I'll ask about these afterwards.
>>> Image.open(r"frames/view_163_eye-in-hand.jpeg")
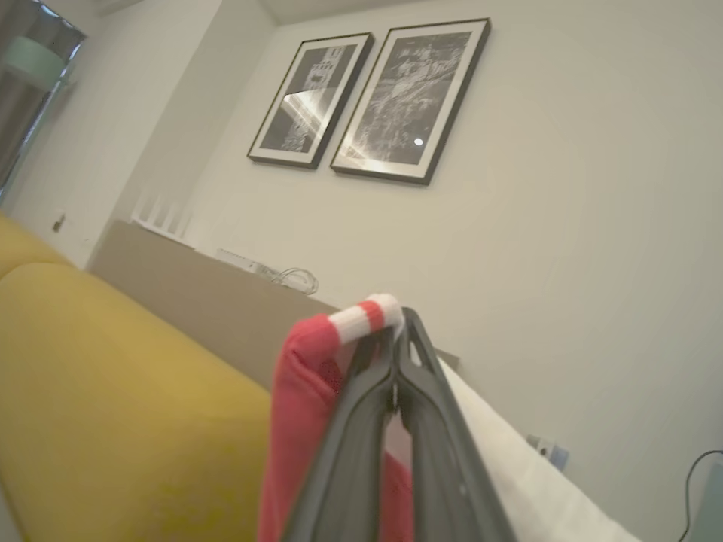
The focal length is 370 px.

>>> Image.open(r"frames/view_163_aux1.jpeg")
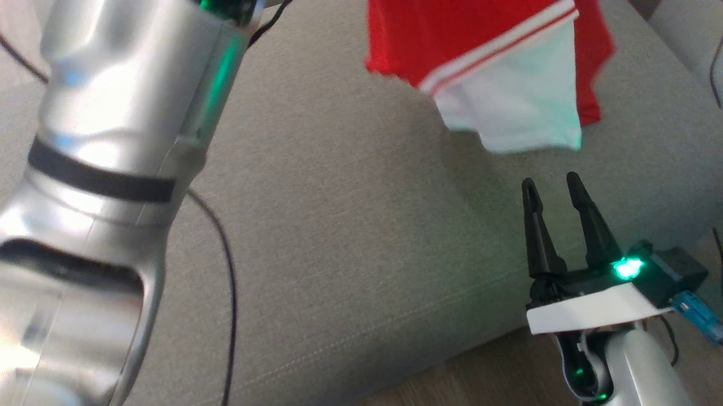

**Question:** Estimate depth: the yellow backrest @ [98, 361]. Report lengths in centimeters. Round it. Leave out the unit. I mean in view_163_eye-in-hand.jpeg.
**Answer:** 76

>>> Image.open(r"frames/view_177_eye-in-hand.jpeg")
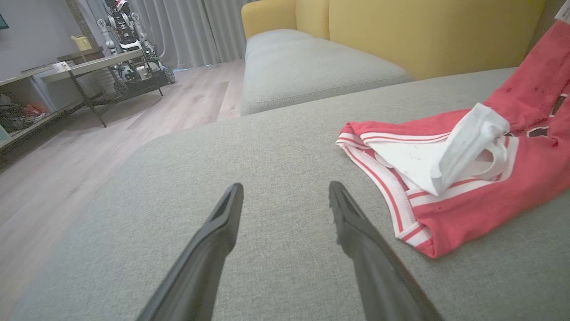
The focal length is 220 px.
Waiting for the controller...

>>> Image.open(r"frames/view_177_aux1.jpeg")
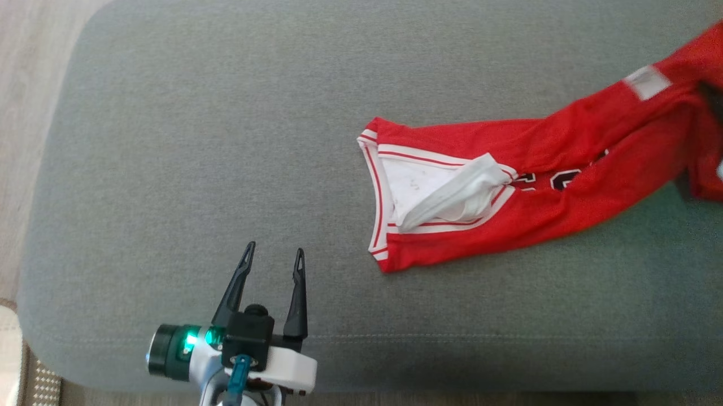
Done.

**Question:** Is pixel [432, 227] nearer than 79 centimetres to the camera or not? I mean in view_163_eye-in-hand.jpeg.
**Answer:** no

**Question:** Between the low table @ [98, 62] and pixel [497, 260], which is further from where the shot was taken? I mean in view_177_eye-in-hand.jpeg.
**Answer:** low table @ [98, 62]

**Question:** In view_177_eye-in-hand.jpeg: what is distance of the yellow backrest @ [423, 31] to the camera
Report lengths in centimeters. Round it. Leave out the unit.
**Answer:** 64

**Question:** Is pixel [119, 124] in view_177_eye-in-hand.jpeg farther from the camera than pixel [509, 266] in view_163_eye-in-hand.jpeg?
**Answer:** yes

